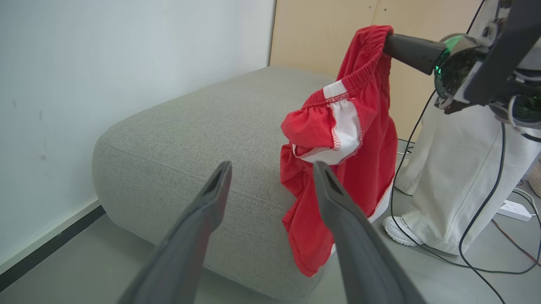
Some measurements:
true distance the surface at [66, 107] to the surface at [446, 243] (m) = 1.05
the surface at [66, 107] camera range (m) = 0.44
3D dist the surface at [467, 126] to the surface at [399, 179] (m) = 0.48
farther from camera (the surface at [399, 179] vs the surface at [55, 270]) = surface at [399, 179]
